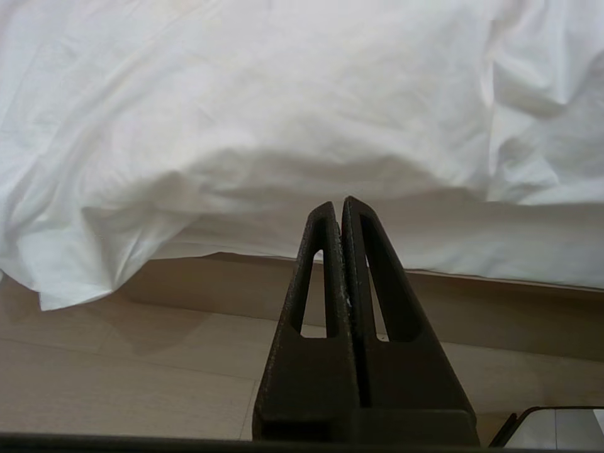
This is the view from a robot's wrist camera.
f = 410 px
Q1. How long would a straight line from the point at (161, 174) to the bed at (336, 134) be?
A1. 17.9 cm or so.

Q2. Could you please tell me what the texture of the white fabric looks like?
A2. The white fabric looks wrinkled, with soft folds and creases.

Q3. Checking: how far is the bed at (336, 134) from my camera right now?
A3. Roughly 28.8 cm.

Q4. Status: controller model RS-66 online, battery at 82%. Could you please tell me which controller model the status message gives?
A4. It is RS-66.

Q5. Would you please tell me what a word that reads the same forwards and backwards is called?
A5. It is called a palindrome.

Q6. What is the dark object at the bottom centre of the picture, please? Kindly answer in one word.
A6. Gripper

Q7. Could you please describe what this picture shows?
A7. A dark gripper with two tapered fingers is seen from above, in front of a rumpled white cloth that hangs over a brown edge above a light wood-look floor.

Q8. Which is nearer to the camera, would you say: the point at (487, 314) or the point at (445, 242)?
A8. The nearer one is the point at (445, 242).

